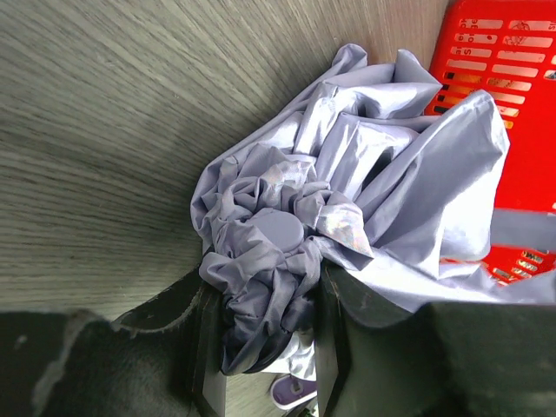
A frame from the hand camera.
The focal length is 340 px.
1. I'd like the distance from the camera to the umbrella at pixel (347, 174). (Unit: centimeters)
It's 15.1 centimeters away.
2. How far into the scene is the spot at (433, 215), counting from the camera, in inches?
Its depth is about 6.4 inches.
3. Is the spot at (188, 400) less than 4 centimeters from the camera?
No
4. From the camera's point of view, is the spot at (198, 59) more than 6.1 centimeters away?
Yes
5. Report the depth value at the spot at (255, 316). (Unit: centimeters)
About 10.1 centimeters.
